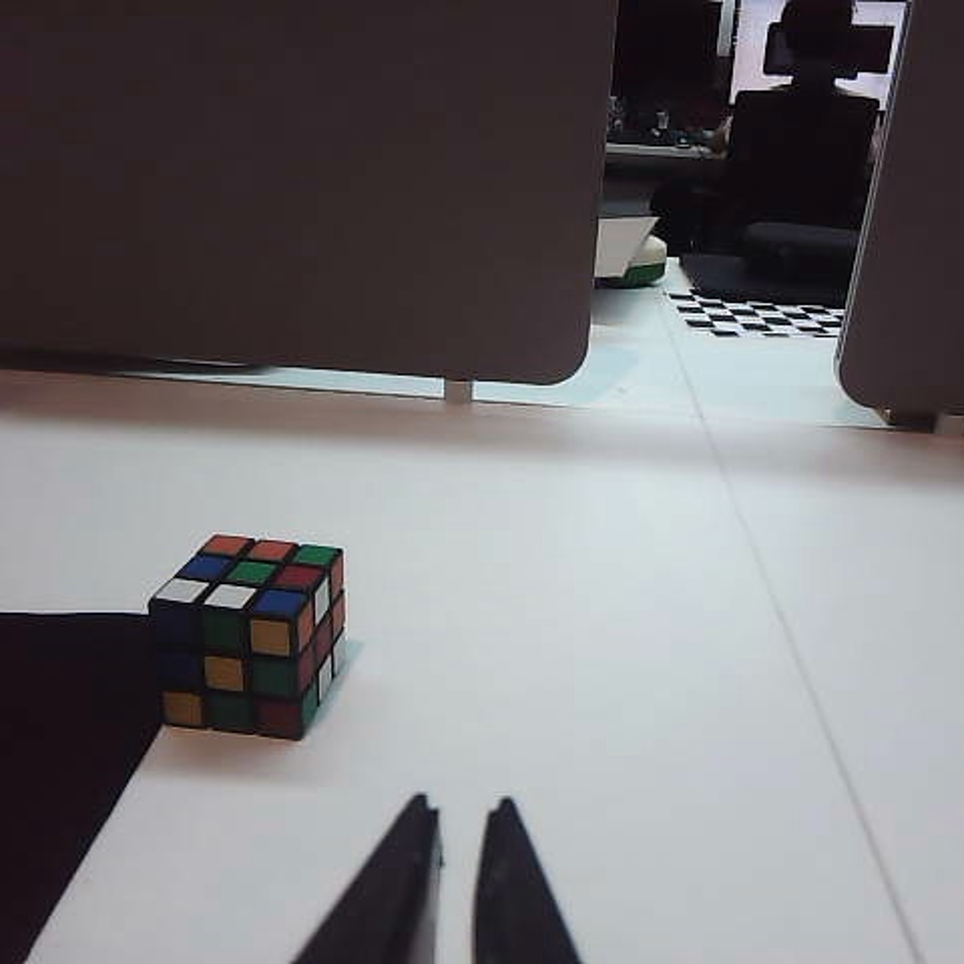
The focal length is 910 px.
**Question:** In this image, is the cube located at (250, 617) less than 10 centimeters from the tips of the fingers?
**Answer:** No

